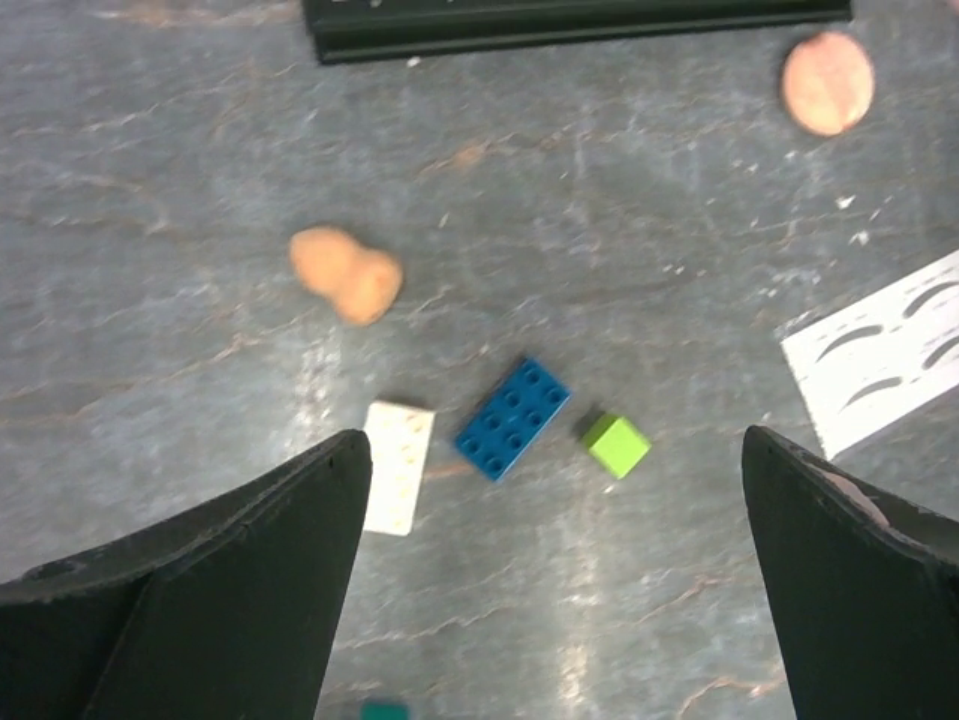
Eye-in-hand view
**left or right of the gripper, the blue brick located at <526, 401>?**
left

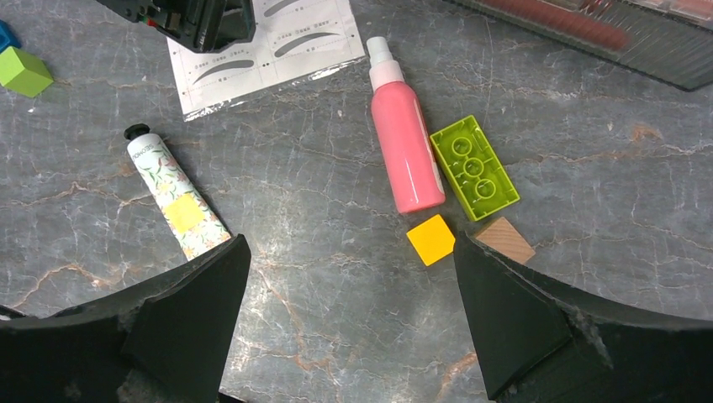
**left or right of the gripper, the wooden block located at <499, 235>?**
right

